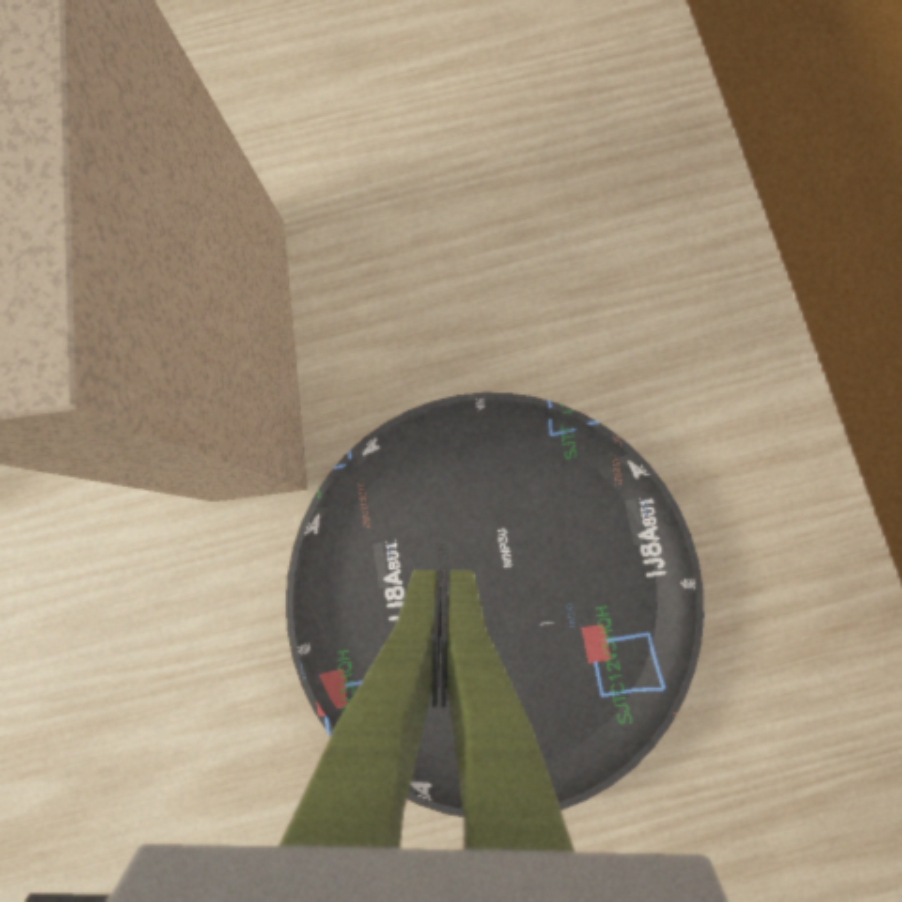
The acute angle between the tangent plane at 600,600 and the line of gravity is 90°.
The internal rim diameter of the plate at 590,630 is 16.9 centimeters.
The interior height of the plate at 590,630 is 1.5 centimeters.
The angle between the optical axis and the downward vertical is 9°.
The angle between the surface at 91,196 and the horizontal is 90°.
